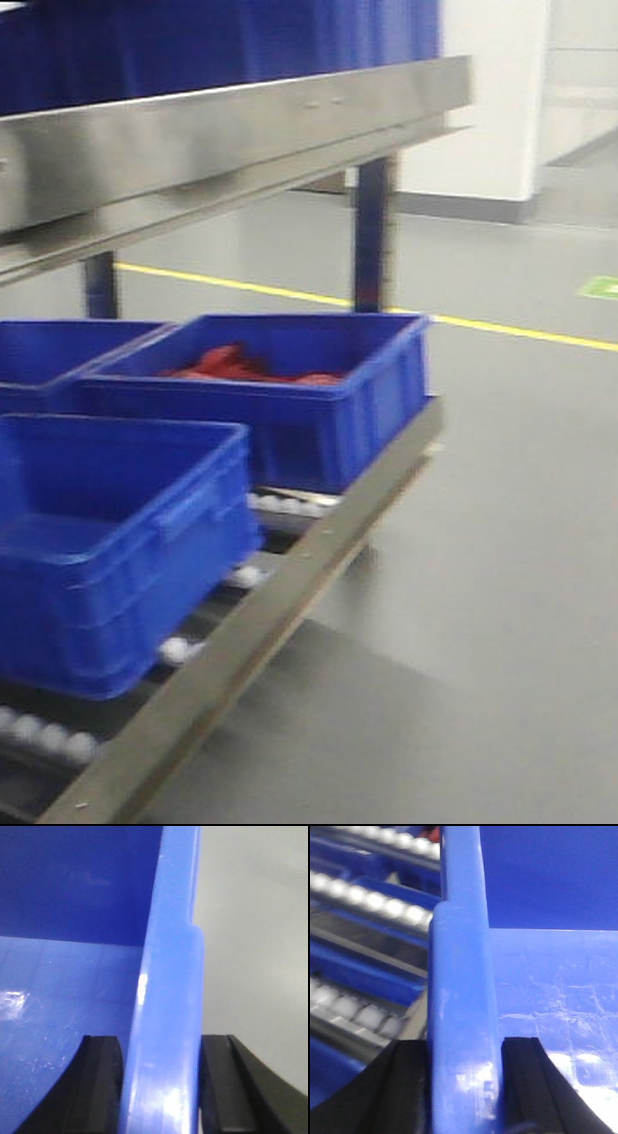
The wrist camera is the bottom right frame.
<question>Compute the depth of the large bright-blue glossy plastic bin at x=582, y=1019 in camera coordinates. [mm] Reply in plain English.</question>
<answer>I'd estimate 285 mm.</answer>
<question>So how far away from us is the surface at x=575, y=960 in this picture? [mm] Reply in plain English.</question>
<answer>Around 310 mm.</answer>
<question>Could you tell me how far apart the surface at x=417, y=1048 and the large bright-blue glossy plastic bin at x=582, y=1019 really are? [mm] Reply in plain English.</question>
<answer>219 mm or so.</answer>
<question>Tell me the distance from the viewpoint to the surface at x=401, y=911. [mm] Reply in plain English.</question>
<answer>Roughly 491 mm.</answer>
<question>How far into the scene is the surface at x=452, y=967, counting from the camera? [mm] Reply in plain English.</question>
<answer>Looks like 110 mm.</answer>
